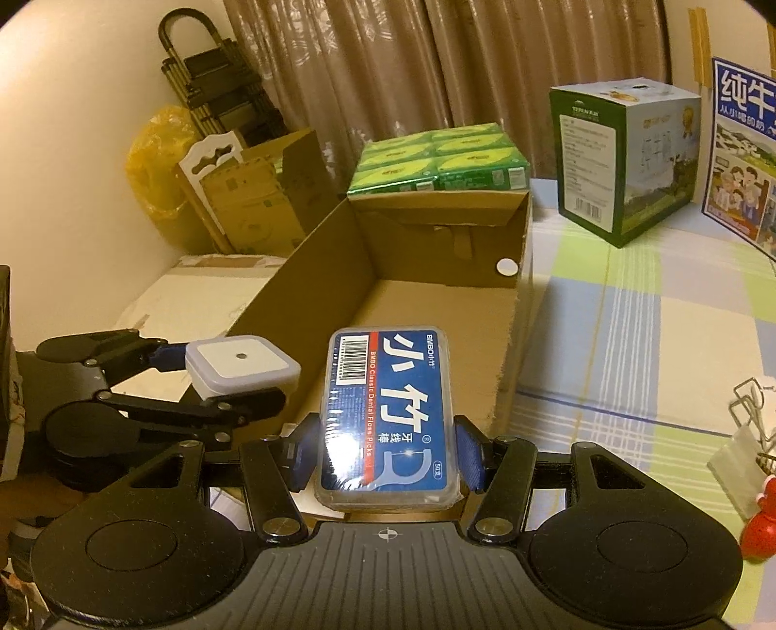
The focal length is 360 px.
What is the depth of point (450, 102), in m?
1.205
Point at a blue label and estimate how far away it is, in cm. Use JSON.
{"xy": [383, 427], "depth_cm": 12.8}
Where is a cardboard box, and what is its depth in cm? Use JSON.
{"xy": [626, 138], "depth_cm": 30.4}
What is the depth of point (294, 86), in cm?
145.5
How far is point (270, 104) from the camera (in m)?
1.571
